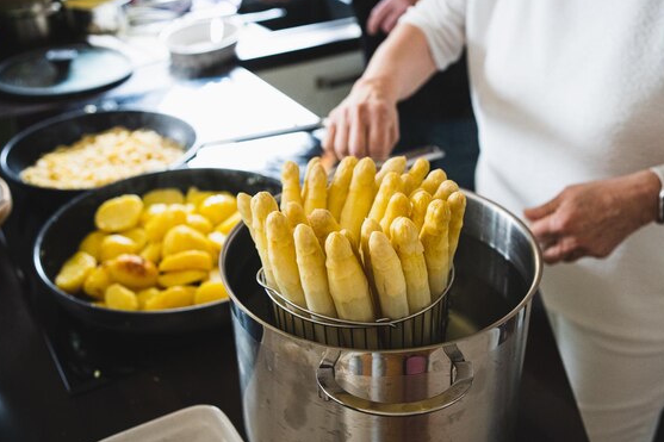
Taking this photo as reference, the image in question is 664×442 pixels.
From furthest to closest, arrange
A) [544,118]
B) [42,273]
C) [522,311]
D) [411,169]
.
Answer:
[544,118]
[42,273]
[411,169]
[522,311]

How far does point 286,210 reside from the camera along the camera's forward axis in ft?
1.99

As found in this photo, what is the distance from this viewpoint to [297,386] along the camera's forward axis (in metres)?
0.58

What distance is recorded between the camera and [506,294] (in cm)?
74

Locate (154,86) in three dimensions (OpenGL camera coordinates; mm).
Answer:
(-454, 345, -1801)

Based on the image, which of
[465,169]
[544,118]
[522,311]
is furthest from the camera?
[465,169]

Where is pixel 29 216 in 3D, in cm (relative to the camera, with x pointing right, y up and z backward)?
(-51, 1, -119)

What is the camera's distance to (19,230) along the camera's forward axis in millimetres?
1151

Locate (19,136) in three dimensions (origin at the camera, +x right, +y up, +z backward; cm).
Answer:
(-60, 16, -137)

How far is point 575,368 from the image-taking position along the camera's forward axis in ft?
3.77

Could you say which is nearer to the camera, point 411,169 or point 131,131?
point 411,169

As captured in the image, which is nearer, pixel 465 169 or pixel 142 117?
pixel 142 117

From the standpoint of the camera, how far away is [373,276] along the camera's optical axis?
0.59 meters

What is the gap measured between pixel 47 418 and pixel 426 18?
0.88 m

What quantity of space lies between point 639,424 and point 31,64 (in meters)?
1.72

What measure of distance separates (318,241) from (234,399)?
0.29 m

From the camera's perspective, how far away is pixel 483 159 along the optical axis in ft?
4.16

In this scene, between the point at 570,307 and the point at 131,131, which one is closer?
the point at 570,307

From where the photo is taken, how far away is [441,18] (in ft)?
4.02

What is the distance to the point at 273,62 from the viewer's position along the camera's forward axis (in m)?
2.02

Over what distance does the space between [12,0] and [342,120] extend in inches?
64.0

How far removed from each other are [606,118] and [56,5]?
5.84 ft

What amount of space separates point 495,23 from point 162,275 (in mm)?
658
